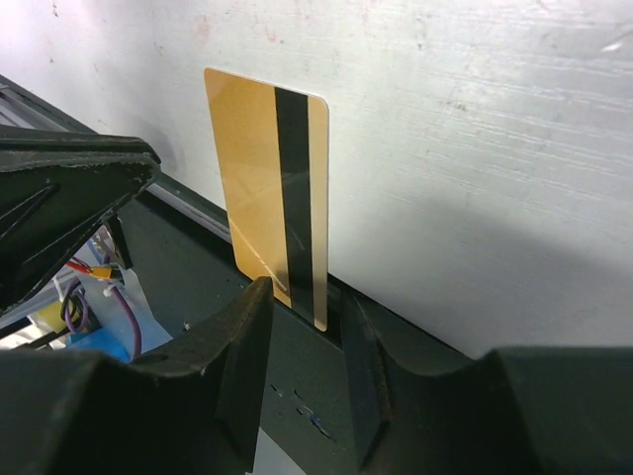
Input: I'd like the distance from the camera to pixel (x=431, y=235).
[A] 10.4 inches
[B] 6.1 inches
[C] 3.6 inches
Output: [C]
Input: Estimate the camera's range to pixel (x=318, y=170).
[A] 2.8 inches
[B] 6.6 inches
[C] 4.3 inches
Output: [C]
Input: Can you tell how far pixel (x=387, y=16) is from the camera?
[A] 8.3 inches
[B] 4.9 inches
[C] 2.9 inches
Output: [C]
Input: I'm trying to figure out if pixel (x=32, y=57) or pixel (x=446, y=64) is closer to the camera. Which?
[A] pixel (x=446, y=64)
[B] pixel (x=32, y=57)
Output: [A]
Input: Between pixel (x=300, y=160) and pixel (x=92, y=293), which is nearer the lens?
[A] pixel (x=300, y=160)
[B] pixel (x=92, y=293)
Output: [A]
